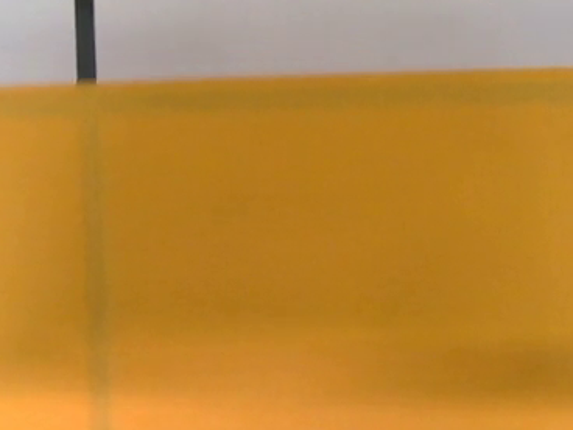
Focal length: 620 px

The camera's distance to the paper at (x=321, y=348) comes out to 12 cm.
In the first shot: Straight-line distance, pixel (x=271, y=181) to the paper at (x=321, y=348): 3 cm.
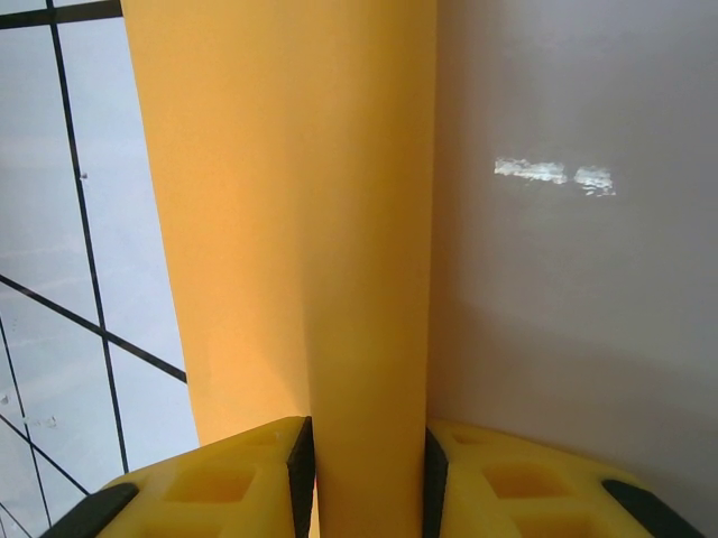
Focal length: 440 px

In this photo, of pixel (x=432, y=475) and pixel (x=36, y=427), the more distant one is pixel (x=36, y=427).
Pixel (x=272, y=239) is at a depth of 9 cm.
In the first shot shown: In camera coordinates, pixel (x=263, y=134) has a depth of 12 cm.
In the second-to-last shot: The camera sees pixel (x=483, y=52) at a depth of 12 cm.
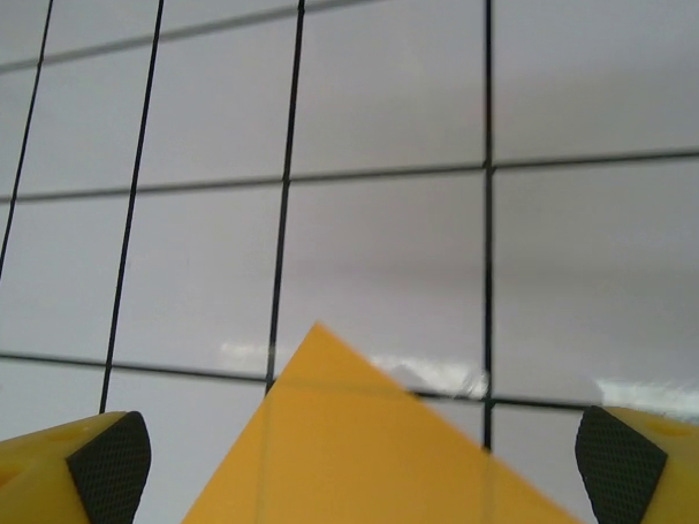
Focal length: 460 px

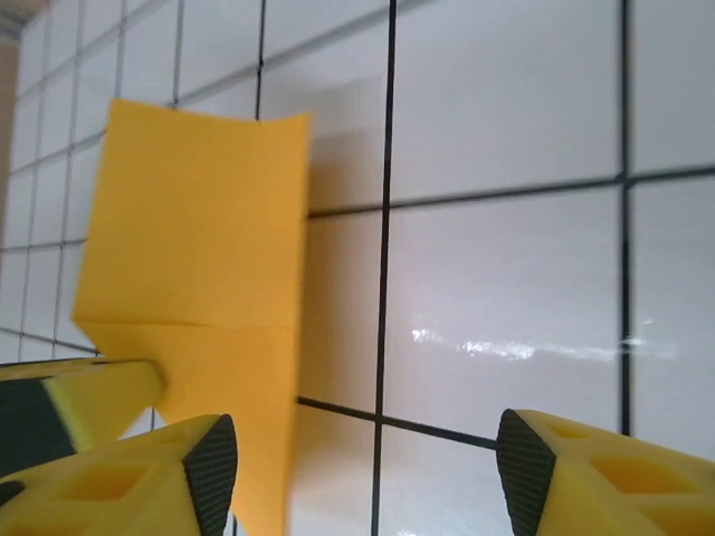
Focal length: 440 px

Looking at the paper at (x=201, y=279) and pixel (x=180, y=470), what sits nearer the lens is pixel (x=180, y=470).
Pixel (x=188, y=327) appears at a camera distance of 19 cm.
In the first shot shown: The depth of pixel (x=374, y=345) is 12 cm.
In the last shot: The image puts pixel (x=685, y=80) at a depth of 14 cm.
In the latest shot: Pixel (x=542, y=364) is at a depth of 16 cm.
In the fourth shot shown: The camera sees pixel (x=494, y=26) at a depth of 19 cm.
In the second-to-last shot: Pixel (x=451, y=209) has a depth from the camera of 20 cm.
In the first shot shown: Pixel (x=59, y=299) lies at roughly 12 cm from the camera.
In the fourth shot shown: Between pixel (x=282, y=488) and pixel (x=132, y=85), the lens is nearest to pixel (x=282, y=488).
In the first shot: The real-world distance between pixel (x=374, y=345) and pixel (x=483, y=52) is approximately 6 cm.
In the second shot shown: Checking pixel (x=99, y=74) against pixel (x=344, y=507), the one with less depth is pixel (x=344, y=507).
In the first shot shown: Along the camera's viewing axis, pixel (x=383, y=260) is 12 cm out.
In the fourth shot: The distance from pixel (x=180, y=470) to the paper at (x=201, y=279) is 14 cm.
